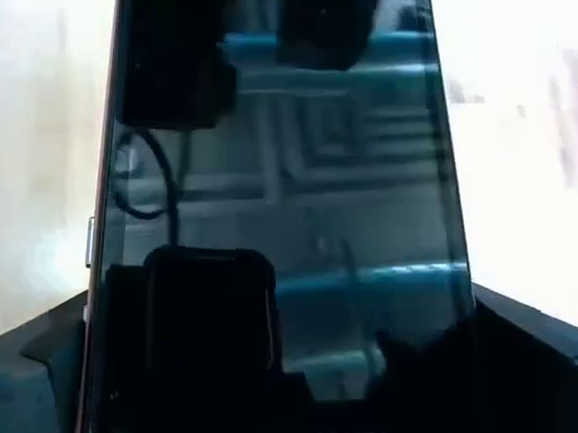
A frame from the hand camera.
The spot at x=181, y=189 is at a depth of 2.7 inches.
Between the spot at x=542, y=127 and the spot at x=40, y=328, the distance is 10.0 inches.
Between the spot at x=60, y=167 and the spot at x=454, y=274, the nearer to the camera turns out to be the spot at x=454, y=274.
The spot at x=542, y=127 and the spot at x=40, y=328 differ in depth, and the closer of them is the spot at x=40, y=328.
